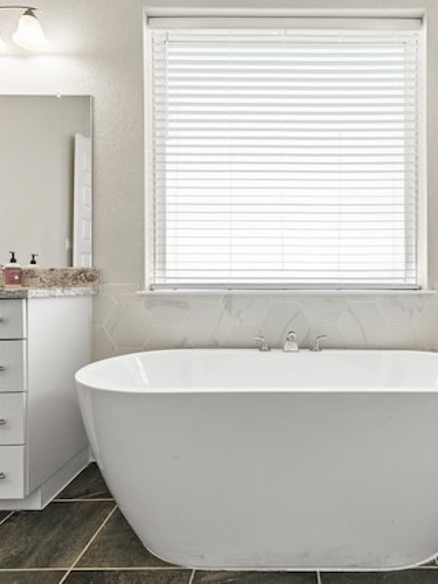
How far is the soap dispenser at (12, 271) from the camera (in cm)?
217.4
